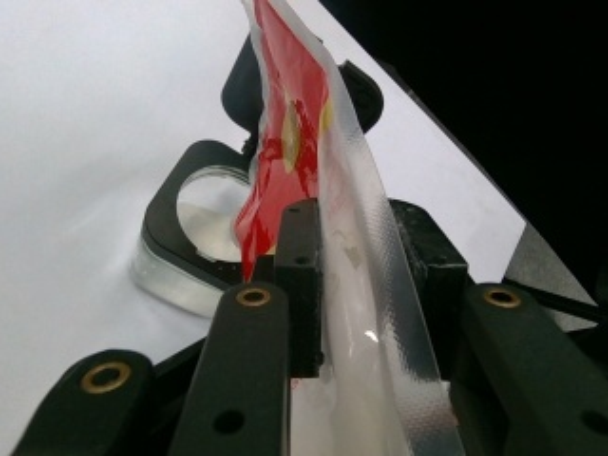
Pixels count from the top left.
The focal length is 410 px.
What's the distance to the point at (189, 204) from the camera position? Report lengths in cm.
It's 30 cm away.
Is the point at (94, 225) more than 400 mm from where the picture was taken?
No
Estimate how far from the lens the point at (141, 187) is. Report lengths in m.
Estimated at 0.29 m.
